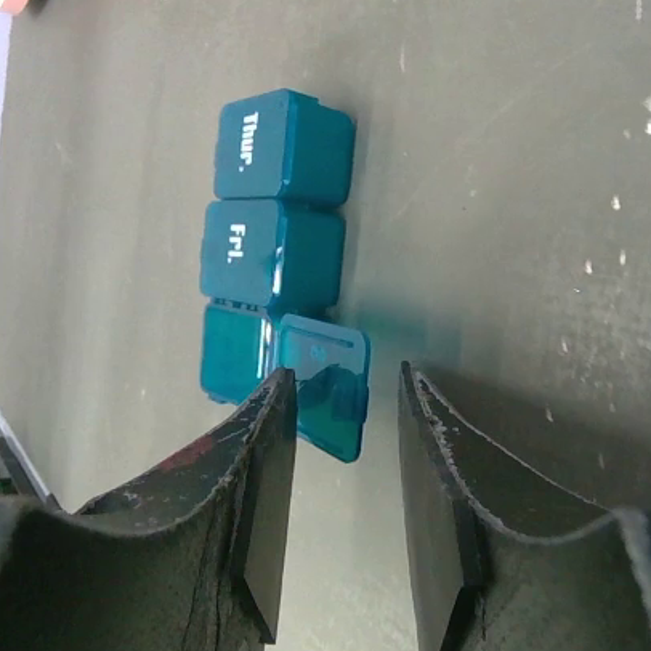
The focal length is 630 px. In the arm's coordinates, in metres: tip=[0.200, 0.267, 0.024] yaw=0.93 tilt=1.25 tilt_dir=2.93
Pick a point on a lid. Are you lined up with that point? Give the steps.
Lid: at (327, 355)
Going straight down, the gripper lands at: (349, 380)
Offset right in the picture ≈ -0.002 m
Offset up in the picture ≈ 0.006 m
Picture right, in the arm's axes = (cos(yaw), sin(yaw)) = (cos(0.93), sin(0.93)) = (0.598, 0.802)
Picture up, in the arm's axes = (-sin(yaw), cos(yaw)) = (-0.802, 0.598)
Move = offset right × picture right + offset up × picture up = -0.002 × (0.598, 0.802) + 0.006 × (-0.802, 0.598) = (-0.006, 0.002) m
Target = tip + move = (0.200, 0.267) + (-0.006, 0.002) = (0.194, 0.269) m
Length of the move = √((-0.006)² + 0.002²) = 0.006 m
Lined up (within 0.02 m)? 0.006 < 0.02, so yes
